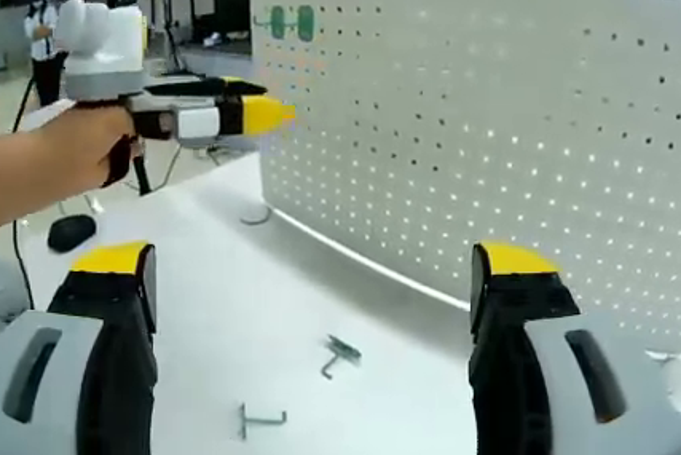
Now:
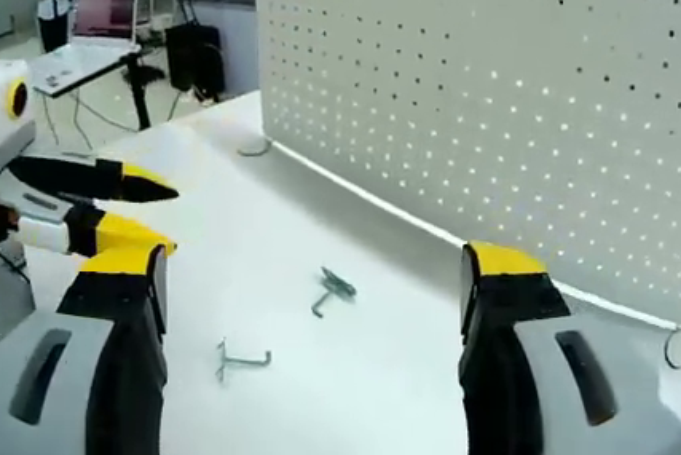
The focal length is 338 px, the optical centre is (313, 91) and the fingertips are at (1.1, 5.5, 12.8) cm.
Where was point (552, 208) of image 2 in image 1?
[549, 253]
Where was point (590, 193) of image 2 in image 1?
[586, 236]
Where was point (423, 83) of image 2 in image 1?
[422, 143]
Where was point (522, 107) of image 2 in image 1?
[518, 162]
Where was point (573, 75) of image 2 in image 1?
[567, 129]
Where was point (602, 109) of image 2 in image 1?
[595, 158]
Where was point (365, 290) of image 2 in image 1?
[371, 353]
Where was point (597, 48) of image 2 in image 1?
[590, 102]
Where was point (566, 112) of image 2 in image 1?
[561, 164]
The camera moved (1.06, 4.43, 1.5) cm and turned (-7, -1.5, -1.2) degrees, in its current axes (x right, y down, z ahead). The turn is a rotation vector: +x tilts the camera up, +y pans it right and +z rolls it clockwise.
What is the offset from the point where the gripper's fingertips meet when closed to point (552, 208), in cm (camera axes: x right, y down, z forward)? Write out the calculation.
In image 1: (549, 253)
Lens distortion: too large to triangulate
Depth by eye ≈ 24.7 cm
Right of the camera ≈ 22.7 cm
Down from the camera ≈ 11.1 cm
From the fingertips = (right, down, depth) − fingertips = (22.7, 11.1, 24.7) − (1.1, 5.5, 12.8) = (21.6, 5.6, 11.9) cm
Between the fingers? no
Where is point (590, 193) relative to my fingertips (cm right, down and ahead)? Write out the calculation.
In image 1: (586, 236)
Lens distortion: too large to triangulate
Depth by eye ≈ 21.6 cm
Right of the camera ≈ 24.9 cm
Down from the camera ≈ 9.2 cm
From the fingertips = (right, down, depth) − fingertips = (24.9, 9.2, 21.6) − (1.1, 5.5, 12.8) = (23.8, 3.7, 8.8) cm
Between the fingers? no
